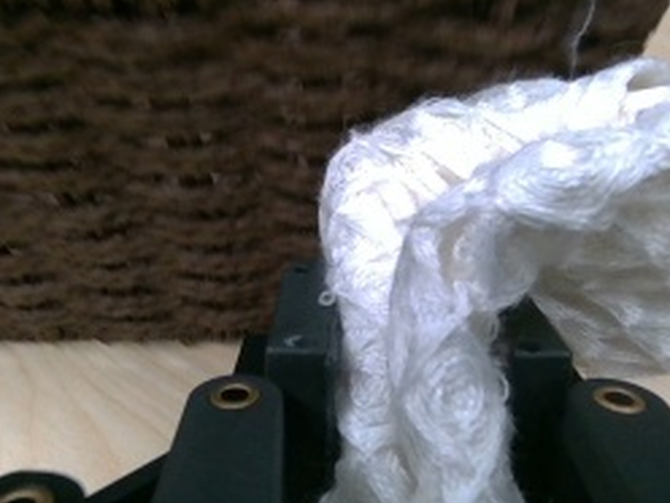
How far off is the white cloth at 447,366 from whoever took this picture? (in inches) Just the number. 2.9
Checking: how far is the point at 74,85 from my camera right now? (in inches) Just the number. 3.9
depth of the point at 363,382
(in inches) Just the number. 3.2
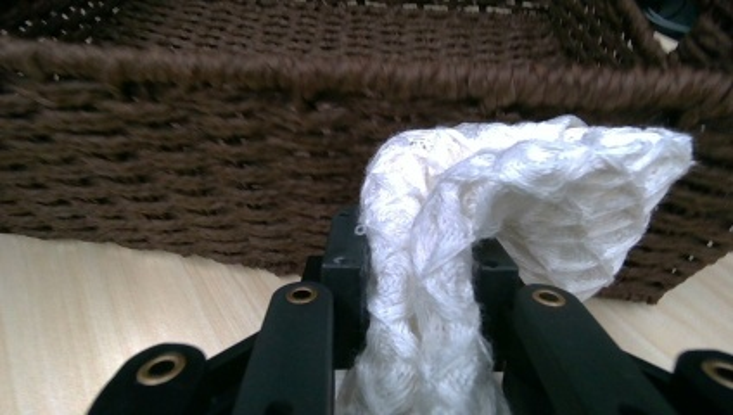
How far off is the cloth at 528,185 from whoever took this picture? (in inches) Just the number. 2.8
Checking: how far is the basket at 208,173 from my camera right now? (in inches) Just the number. 5.5
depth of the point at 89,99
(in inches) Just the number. 4.4
